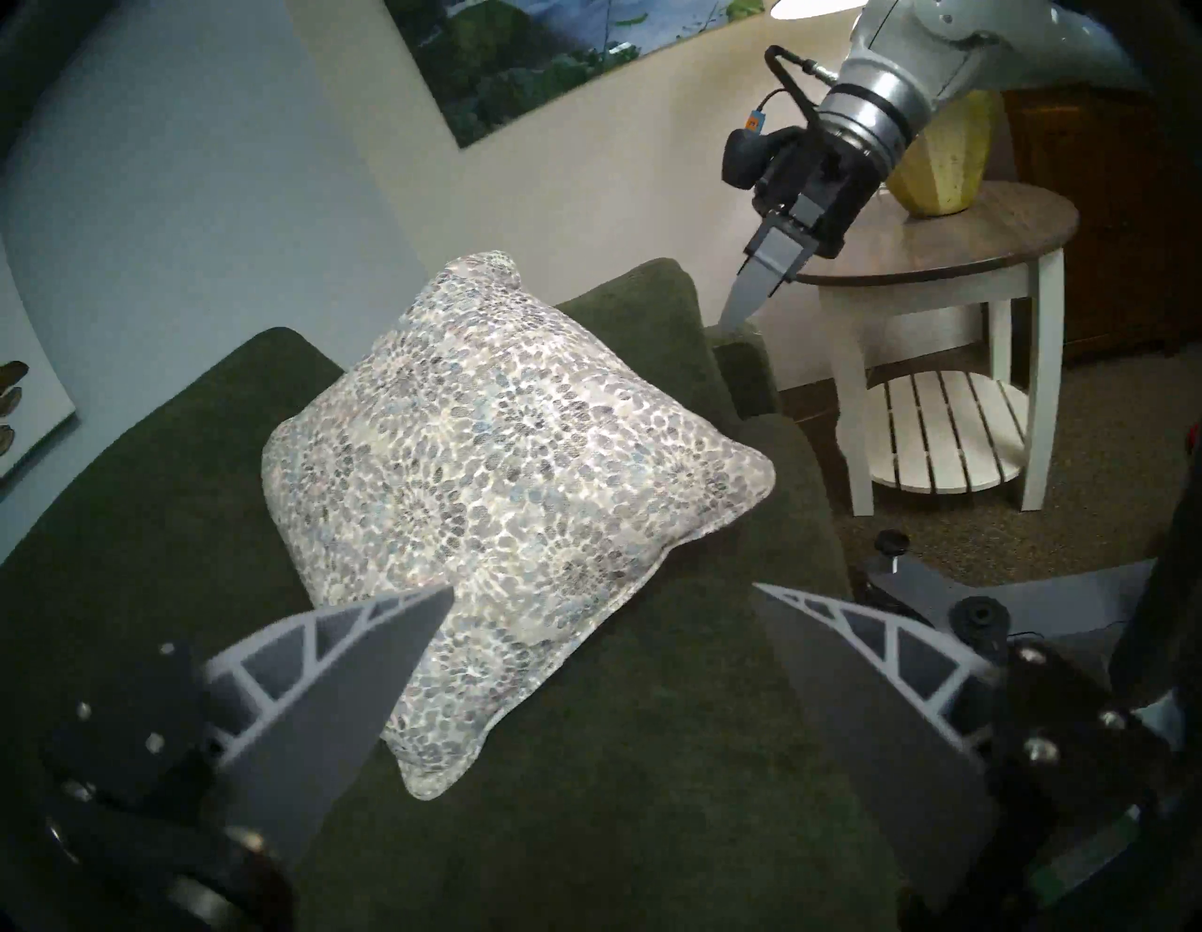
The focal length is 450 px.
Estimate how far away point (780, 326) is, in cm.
150.0
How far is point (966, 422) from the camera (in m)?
0.98
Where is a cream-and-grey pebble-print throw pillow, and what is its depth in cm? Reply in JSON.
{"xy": [507, 469], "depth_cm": 35.3}
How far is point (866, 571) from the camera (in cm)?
85.2
